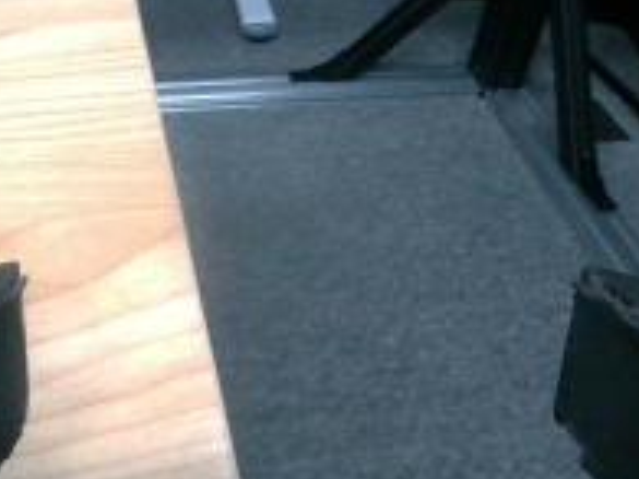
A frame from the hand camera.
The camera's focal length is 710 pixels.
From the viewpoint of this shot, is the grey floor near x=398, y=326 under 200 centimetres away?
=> yes
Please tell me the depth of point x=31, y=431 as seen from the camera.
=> roughly 12.7 centimetres
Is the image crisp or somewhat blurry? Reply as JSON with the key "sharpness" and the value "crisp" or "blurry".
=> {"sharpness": "blurry"}
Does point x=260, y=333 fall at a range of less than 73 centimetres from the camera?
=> no
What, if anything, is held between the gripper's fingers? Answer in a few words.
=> Nothing, it is empty
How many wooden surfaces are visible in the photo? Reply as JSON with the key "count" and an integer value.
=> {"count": 1}
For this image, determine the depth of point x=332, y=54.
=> roughly 141.6 centimetres
